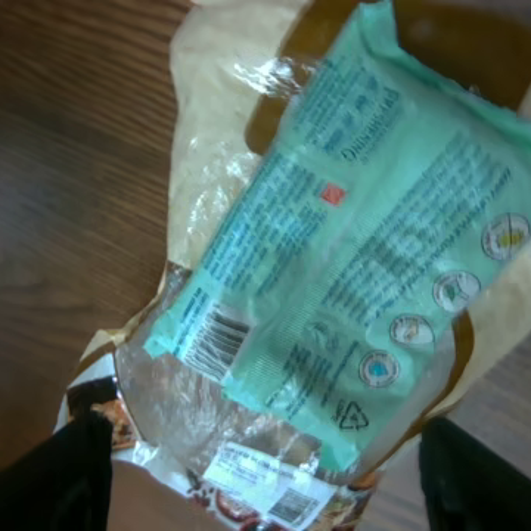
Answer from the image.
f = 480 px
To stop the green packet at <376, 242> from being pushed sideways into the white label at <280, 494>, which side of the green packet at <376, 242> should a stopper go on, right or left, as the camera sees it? left
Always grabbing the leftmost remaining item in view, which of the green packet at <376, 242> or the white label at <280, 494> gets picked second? the green packet
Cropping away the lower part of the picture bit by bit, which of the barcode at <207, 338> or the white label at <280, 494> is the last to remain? the barcode
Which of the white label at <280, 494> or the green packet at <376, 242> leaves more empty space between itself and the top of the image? the white label
